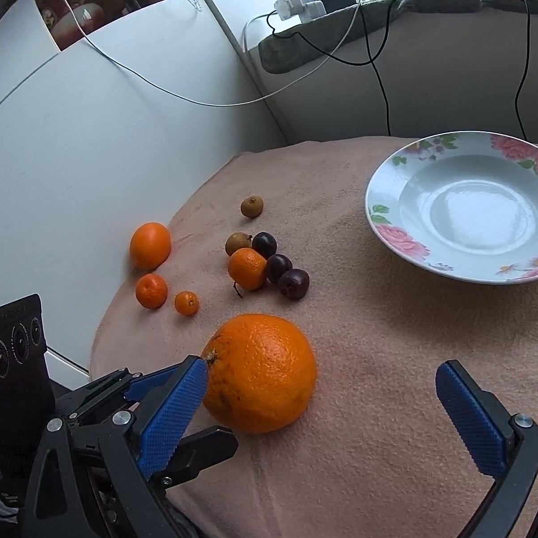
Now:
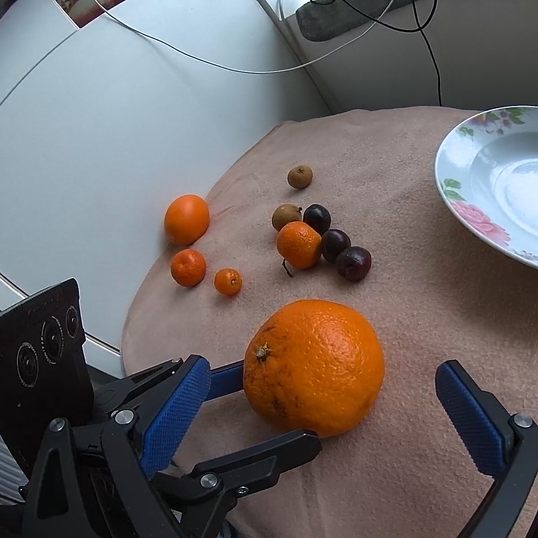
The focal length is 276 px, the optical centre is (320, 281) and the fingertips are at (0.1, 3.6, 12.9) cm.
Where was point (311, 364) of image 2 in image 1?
[248, 363]
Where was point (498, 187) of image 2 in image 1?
[426, 209]
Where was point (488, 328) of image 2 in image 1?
[411, 334]
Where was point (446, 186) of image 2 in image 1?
[374, 211]
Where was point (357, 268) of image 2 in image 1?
[296, 287]
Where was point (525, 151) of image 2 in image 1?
[457, 173]
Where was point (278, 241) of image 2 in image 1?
[229, 265]
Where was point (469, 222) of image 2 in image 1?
[390, 243]
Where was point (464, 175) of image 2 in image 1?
[394, 201]
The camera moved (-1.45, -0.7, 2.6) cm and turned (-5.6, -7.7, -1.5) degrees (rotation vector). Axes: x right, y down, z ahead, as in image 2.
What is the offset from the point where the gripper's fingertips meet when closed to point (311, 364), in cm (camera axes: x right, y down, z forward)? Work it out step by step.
In image 1: (248, 363)
Lens distortion: too large to triangulate
Estimated depth ≈ 10.9 cm
Right of the camera = (x - centre x) × depth / focal length = (311 - 320) × 10.9 / 276 = -0.4 cm
Down from the camera = (y - centre y) × depth / focal length = (364 - 281) × 10.9 / 276 = 3.3 cm
From the fingertips = (right, down, depth) - fingertips = (-0.4, 3.3, 10.9) - (0.1, 3.6, 12.9) = (-0.5, -0.3, -2.0) cm
Between the fingers? yes
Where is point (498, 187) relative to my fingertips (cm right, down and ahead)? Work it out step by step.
In image 1: (426, 209)
Lens distortion: too large to triangulate
Estimated depth ≈ 16.2 cm
Right of the camera ≈ 13.0 cm
Down from the camera ≈ -6.9 cm
From the fingertips = (right, down, depth) - fingertips = (13.0, -6.9, 16.2) - (0.1, 3.6, 12.9) = (12.9, -10.5, 3.3) cm
Between the fingers? no
